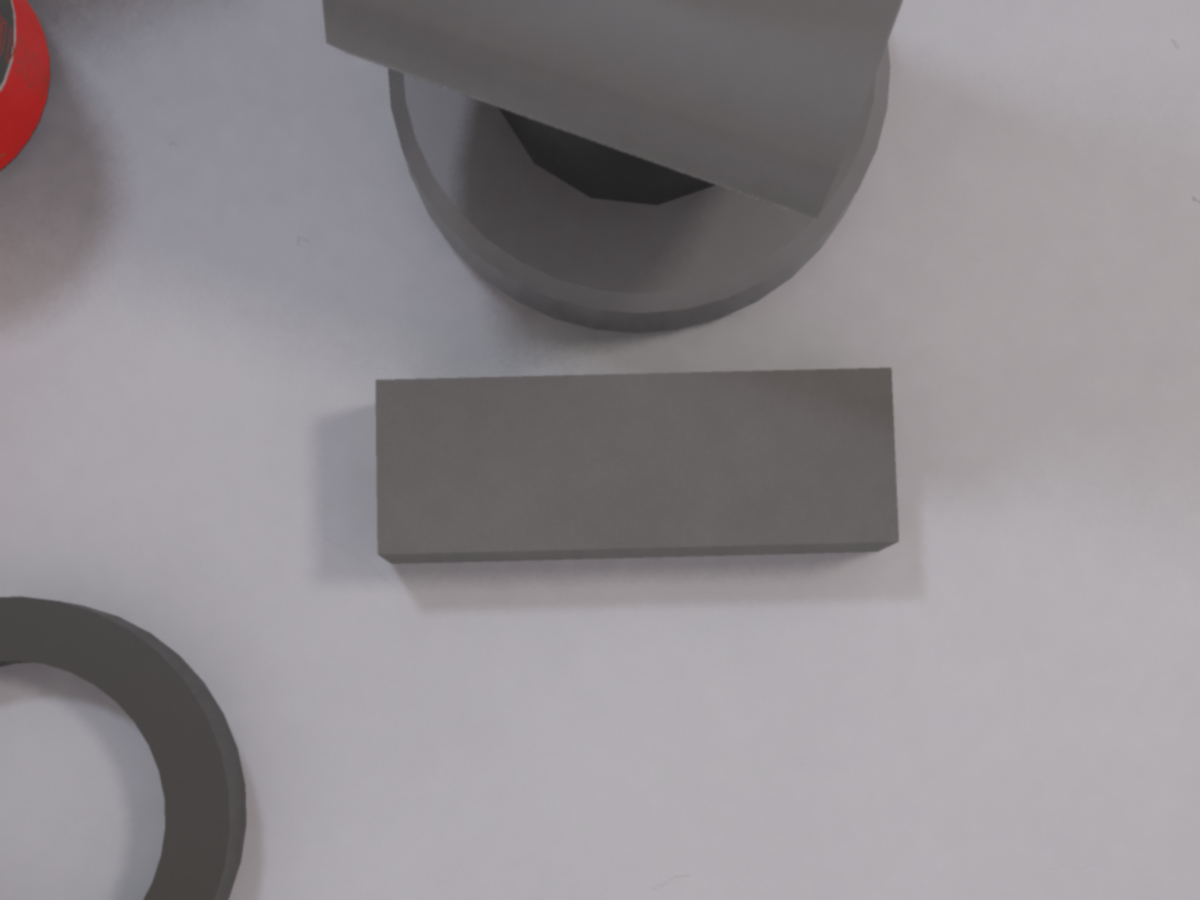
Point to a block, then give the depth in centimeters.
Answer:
[635,465], 47.8 centimeters

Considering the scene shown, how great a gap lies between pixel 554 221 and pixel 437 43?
0.363 ft

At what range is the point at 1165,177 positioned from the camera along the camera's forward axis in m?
0.52

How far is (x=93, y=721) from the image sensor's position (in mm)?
504

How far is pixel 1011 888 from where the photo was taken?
501 millimetres

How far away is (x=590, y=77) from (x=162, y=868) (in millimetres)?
223

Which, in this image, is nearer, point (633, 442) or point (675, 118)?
point (675, 118)

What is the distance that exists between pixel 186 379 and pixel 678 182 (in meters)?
0.14

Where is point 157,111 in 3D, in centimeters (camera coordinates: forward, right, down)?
(52.3, -11.5, -8.8)

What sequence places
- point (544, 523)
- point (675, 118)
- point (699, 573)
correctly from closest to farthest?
point (675, 118) < point (544, 523) < point (699, 573)

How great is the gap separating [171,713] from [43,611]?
0.130 ft

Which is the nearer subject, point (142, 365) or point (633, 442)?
point (633, 442)

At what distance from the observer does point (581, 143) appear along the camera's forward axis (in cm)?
44.2

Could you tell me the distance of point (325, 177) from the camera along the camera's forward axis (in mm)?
521

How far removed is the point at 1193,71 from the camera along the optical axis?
526 mm

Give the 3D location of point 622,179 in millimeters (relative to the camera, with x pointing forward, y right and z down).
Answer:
(464, 5, -62)

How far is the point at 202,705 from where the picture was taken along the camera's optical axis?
19.02 inches

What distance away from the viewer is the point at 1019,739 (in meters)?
0.51
